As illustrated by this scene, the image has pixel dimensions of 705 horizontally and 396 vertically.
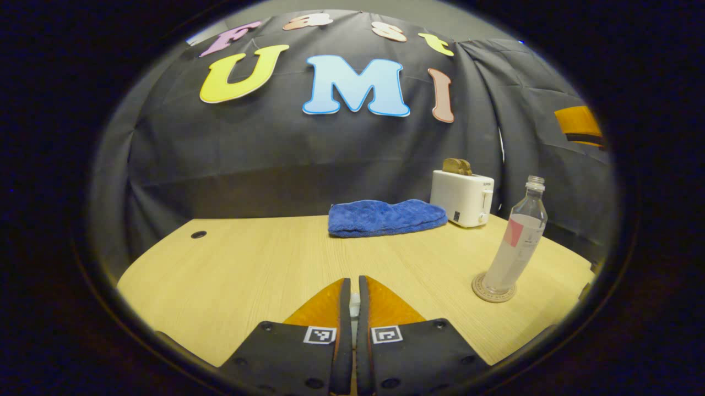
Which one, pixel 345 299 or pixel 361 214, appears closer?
pixel 345 299

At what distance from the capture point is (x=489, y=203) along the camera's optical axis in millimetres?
419

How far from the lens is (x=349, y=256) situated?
1.184ft

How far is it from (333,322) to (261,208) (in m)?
0.580

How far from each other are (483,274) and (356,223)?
1.137 ft

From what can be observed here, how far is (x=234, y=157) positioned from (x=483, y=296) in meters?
0.751

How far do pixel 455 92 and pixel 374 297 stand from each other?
0.887 metres

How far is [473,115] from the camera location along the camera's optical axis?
56.7cm

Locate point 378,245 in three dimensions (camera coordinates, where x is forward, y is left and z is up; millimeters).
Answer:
(403, -65, -114)

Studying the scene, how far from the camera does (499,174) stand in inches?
26.15

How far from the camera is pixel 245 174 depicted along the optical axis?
1.659 feet

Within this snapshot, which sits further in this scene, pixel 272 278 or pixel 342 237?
pixel 342 237

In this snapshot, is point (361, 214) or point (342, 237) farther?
point (361, 214)

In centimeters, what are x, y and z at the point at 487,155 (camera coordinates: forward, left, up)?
(62.8, -65.5, 26.2)

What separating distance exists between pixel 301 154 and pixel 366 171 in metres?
0.227

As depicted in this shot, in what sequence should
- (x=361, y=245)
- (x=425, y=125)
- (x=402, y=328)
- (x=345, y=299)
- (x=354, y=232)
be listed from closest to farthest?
(x=402, y=328), (x=345, y=299), (x=361, y=245), (x=354, y=232), (x=425, y=125)

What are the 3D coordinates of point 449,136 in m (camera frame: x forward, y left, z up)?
(0.602, -0.413, 0.316)

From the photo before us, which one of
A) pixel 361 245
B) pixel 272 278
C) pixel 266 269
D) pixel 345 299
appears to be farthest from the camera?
pixel 361 245

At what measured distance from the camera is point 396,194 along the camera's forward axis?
637mm

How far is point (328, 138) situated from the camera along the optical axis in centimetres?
53.4

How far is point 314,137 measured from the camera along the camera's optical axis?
1.718 ft

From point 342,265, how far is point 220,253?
0.302m

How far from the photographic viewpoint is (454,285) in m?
0.233
